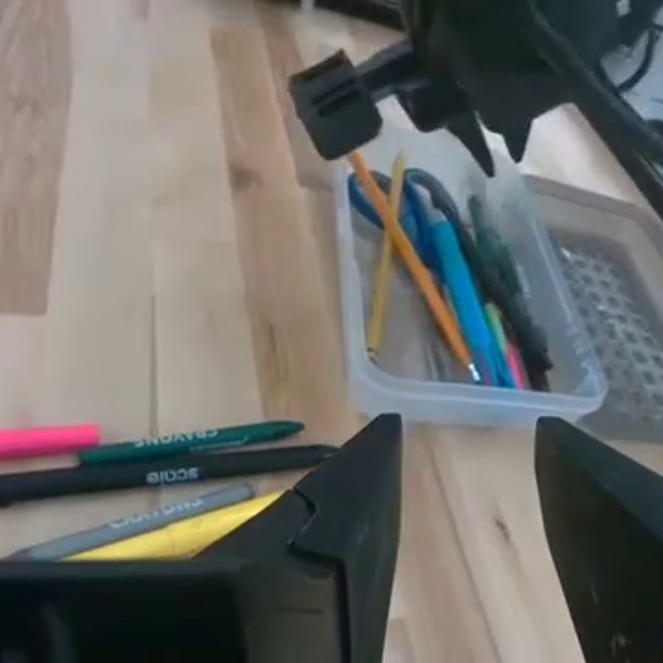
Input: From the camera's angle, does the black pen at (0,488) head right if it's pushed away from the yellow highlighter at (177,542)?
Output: no
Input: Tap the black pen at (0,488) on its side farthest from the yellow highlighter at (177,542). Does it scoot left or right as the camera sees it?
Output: right
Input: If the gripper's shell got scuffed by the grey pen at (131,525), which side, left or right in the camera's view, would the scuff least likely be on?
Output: right
